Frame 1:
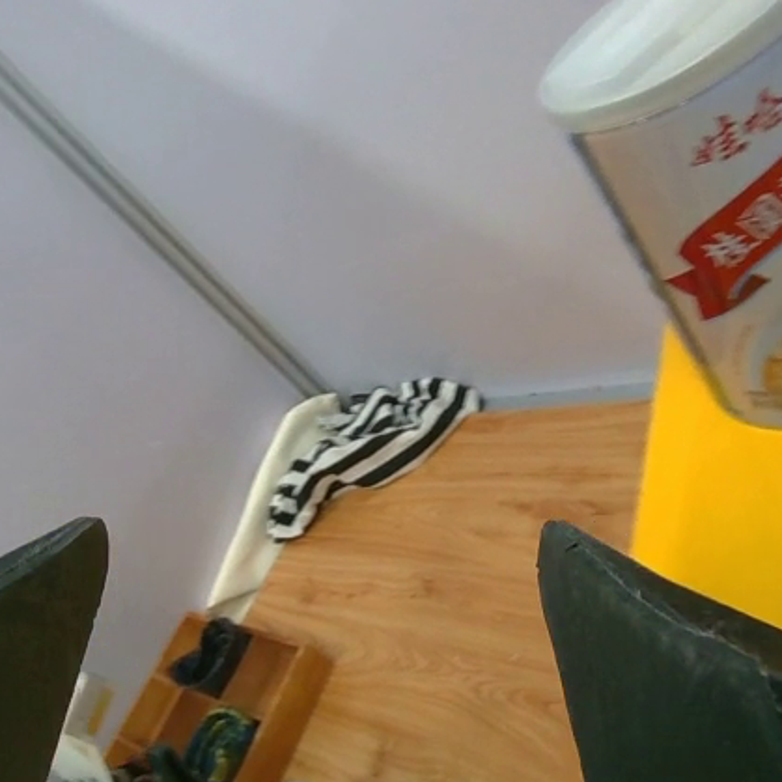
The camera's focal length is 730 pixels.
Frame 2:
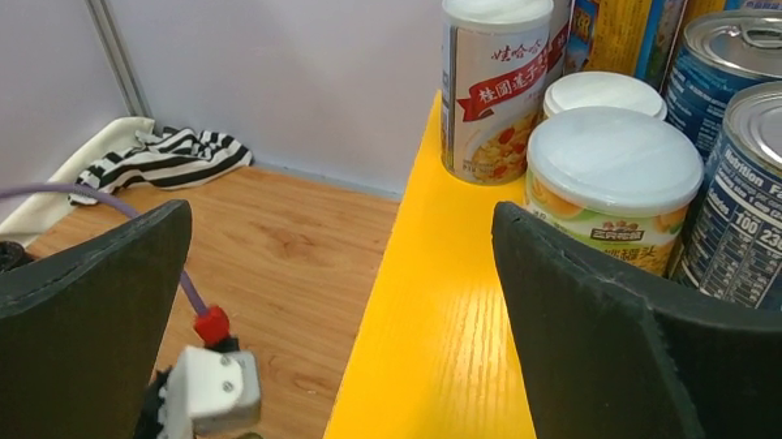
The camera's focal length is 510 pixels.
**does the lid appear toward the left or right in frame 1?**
Right

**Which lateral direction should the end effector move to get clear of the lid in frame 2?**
Left

